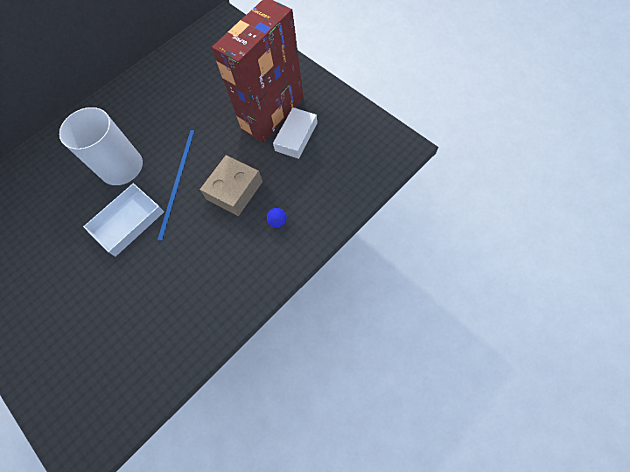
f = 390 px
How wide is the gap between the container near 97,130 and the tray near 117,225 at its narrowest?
approx. 3.4cm
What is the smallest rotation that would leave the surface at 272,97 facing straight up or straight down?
approx. 90°
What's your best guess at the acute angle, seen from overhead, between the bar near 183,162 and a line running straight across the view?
approx. 83°
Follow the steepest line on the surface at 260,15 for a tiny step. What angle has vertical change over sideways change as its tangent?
approx. 0°
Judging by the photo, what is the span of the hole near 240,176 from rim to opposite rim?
approx. 2.5cm
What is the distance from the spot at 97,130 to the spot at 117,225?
approx. 22.3cm
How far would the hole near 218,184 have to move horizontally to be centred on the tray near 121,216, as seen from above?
approx. 22.6cm
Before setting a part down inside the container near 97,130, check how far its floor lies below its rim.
approx. 14.2cm
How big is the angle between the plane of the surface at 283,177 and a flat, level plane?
approx. 0°
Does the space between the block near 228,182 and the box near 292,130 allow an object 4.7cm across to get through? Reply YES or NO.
YES
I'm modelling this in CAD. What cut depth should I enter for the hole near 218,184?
approx. 0.4cm
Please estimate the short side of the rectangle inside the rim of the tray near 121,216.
approx. 8.9cm
